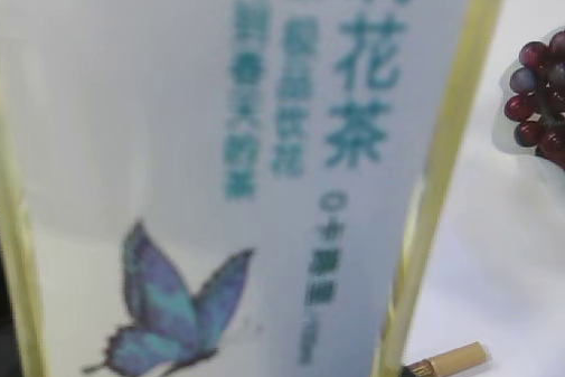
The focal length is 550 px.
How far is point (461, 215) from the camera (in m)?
0.427
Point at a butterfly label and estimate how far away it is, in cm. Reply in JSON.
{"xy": [168, 301], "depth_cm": 5.8}
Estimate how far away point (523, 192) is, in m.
0.415
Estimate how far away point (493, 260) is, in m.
0.391
